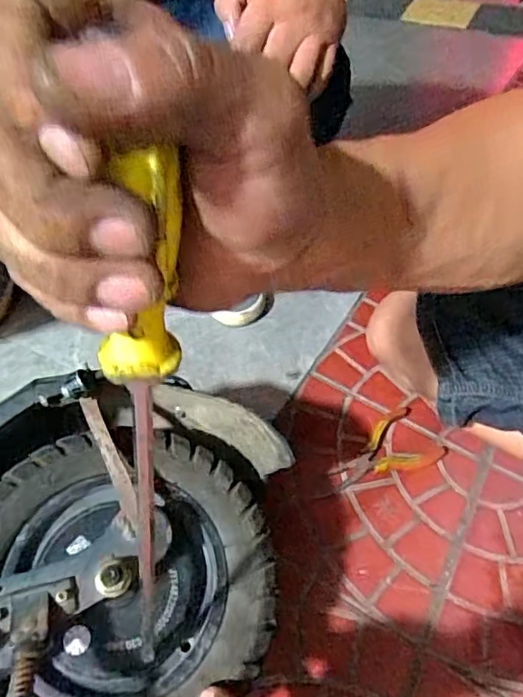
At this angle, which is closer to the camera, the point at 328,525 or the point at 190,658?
the point at 190,658

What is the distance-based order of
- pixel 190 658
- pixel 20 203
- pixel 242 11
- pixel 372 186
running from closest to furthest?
1. pixel 20 203
2. pixel 372 186
3. pixel 190 658
4. pixel 242 11

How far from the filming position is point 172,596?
0.447 meters

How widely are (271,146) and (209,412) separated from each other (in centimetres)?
40.5

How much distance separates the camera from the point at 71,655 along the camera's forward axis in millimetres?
418

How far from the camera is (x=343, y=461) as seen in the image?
67.9cm

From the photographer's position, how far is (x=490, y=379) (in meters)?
0.512

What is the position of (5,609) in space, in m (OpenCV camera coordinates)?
(-0.182, 0.185, 0.396)

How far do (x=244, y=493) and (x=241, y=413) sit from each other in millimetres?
70

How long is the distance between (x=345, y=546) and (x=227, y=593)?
7.87 inches

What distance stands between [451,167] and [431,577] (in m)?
0.486

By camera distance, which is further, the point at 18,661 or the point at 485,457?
the point at 485,457

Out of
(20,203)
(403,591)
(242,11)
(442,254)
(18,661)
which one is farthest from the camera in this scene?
(403,591)

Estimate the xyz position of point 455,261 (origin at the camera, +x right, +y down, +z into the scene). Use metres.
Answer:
(0.094, -0.042, 0.270)

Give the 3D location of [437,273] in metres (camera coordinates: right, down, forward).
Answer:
(0.086, -0.037, 0.272)

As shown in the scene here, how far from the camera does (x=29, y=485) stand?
0.468 meters

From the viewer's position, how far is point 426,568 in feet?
1.989

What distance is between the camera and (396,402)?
75.0 cm

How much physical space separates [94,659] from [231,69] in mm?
432

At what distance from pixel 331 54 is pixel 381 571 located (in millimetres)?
515

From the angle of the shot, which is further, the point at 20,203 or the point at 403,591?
the point at 403,591

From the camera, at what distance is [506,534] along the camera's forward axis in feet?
2.114

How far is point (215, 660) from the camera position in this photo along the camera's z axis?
43.0 centimetres
